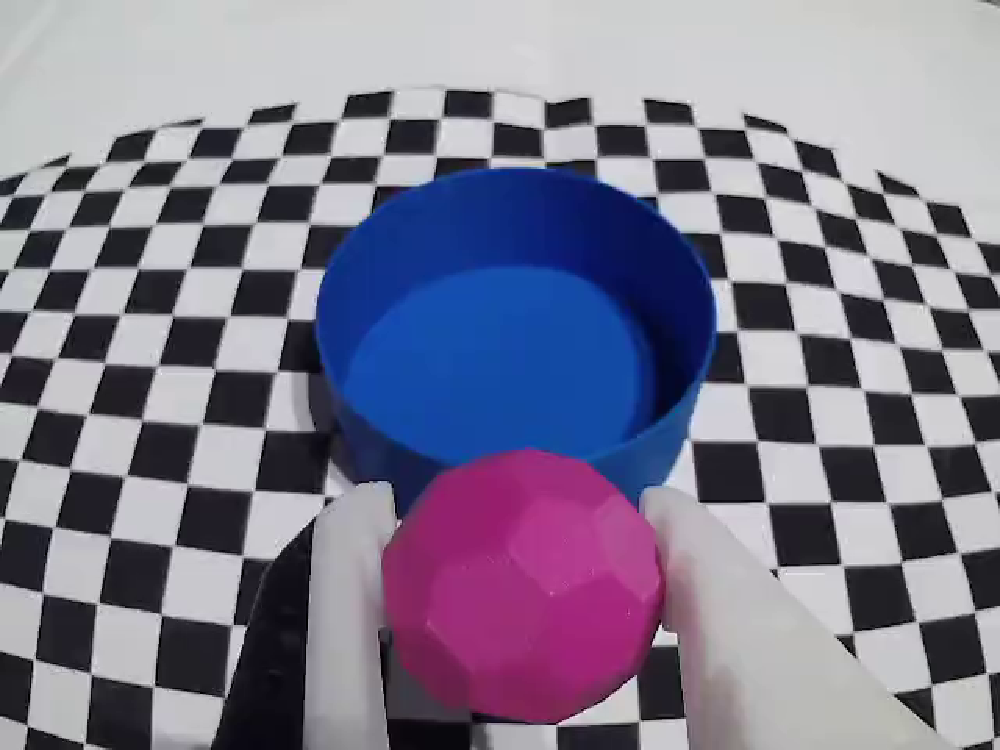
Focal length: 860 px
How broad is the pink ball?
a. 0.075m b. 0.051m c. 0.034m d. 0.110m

c.

